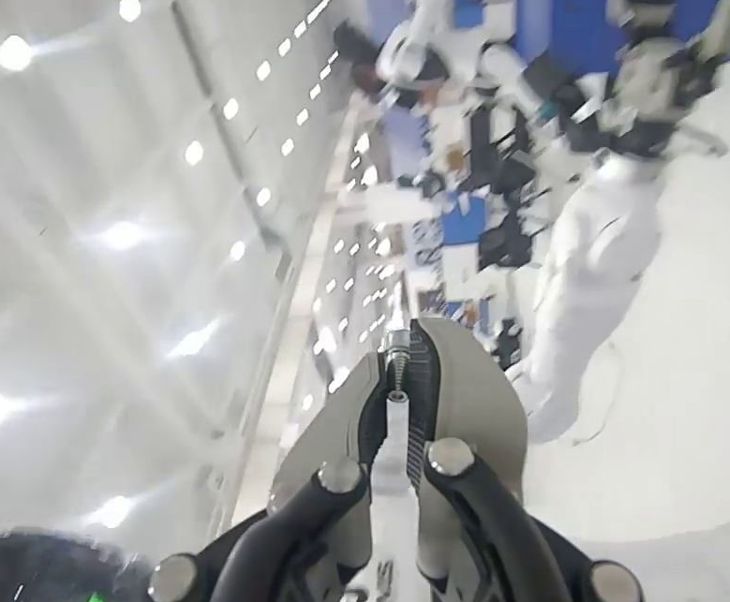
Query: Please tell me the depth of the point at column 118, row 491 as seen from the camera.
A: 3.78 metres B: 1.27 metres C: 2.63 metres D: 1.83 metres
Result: A
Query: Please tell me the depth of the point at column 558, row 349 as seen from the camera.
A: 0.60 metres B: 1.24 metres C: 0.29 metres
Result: A
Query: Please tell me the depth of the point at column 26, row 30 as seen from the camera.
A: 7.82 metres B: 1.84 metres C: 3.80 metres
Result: C
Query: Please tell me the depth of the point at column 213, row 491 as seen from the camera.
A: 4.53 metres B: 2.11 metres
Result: A
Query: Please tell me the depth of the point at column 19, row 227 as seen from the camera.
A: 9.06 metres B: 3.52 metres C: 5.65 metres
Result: B
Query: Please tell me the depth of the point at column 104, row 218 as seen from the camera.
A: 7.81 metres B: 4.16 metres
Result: B
